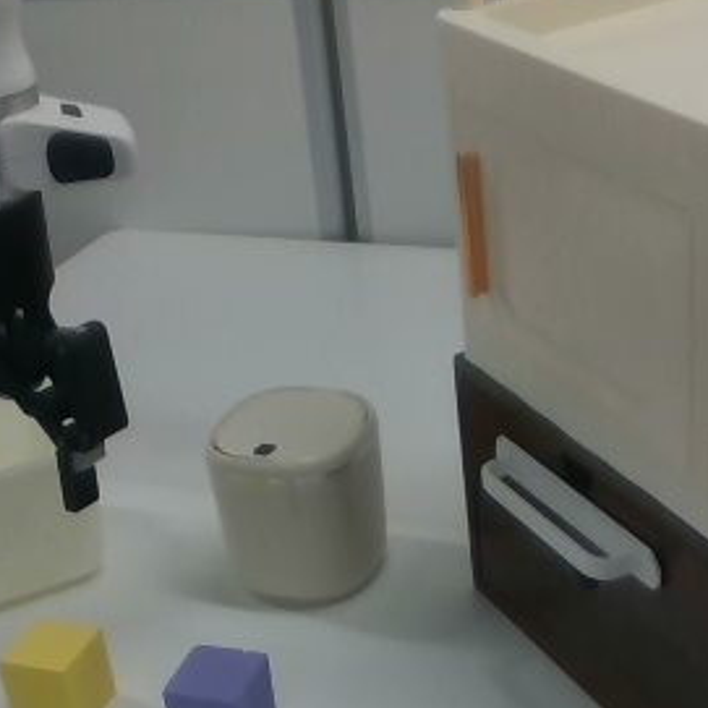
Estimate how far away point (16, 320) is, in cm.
80.8
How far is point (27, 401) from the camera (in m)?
0.819
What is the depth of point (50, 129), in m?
0.762
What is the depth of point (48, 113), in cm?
76.6
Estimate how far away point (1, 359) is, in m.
0.817
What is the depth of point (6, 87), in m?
0.752
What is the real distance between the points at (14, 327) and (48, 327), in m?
0.018
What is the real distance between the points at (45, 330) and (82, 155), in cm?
9.2
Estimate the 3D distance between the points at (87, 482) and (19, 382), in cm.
6.3
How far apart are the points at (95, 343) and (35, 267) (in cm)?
4.8
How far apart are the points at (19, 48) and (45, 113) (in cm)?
3.3
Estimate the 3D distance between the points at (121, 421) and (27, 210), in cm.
11.6
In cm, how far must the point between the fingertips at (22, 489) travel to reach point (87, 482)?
5.9
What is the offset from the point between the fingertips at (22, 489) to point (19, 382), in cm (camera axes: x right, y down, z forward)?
1.0, -5.1, -6.4
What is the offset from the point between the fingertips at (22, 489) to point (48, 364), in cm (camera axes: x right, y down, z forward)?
2.3, -6.2, -5.1
